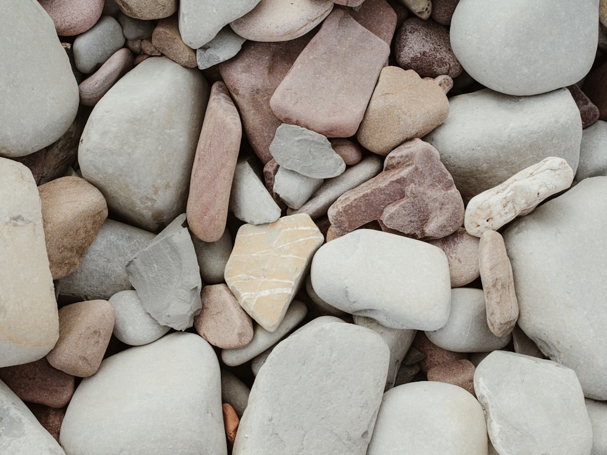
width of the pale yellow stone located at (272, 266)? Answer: 2 in.
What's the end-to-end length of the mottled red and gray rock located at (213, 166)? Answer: 4 in.
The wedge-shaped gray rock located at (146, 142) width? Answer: 3 in.
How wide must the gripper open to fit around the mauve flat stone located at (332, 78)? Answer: 2 in.
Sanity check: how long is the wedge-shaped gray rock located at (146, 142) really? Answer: 4 in.
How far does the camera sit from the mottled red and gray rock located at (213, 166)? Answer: 21 in.
